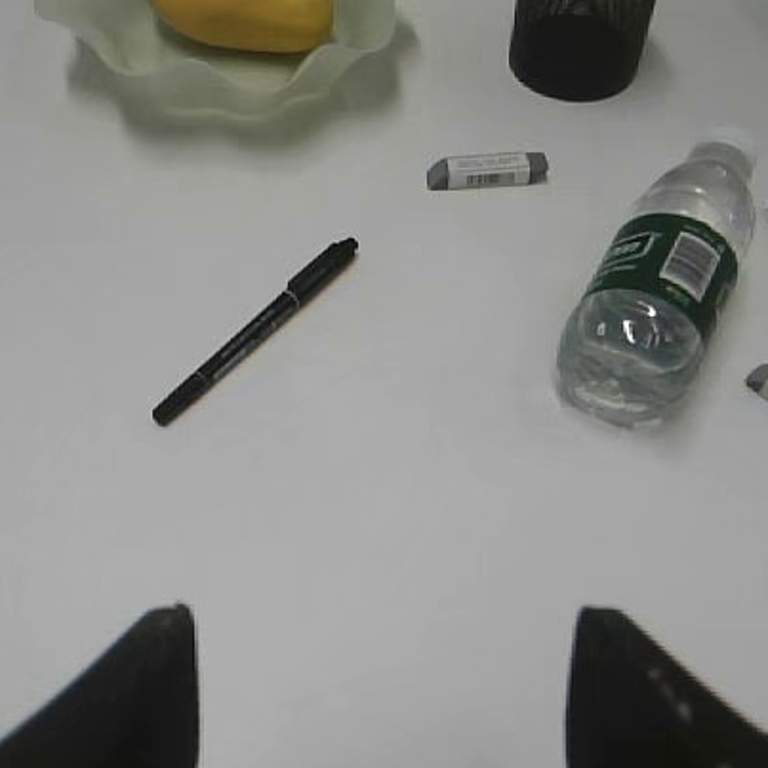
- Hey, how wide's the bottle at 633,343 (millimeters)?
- 54 millimeters.
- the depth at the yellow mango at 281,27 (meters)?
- 0.550 meters.
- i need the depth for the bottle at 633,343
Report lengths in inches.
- 15.4 inches.
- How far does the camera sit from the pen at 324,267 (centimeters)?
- 46.7 centimeters.
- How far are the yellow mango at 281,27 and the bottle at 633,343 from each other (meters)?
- 0.300 meters.
